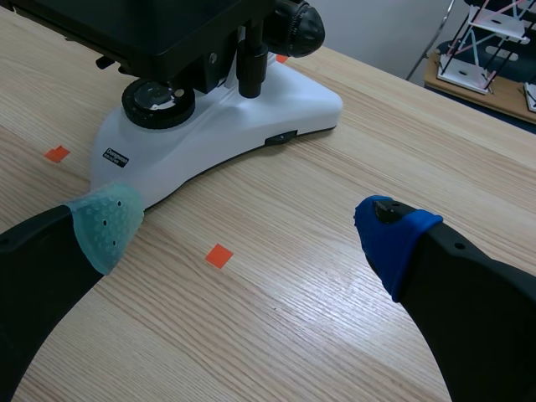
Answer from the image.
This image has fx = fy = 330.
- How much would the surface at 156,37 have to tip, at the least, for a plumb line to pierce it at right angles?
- 2°
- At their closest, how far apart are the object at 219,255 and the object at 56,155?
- 7.7 inches
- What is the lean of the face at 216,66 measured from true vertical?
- 10°
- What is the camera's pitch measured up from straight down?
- 34°
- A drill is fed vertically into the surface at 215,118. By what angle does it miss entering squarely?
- 41°
